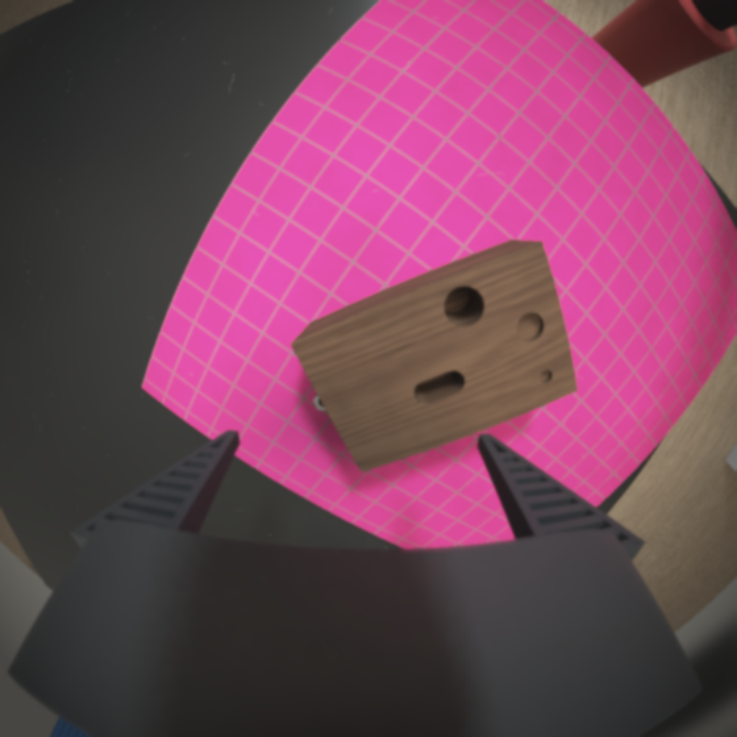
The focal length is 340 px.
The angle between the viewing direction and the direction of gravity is 22 degrees.
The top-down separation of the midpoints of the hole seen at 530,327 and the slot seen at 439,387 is 0.056 m.
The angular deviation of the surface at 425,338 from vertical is 90 degrees.
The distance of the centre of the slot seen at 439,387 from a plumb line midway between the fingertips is 0.037 m.
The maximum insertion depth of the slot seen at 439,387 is 0.025 m.
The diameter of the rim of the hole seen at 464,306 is 0.020 m.
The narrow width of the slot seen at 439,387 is 0.013 m.
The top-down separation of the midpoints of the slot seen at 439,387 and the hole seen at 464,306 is 0.043 m.
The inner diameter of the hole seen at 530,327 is 0.015 m.
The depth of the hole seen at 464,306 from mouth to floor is 0.034 m.
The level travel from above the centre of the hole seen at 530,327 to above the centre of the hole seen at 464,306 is 0.037 m.
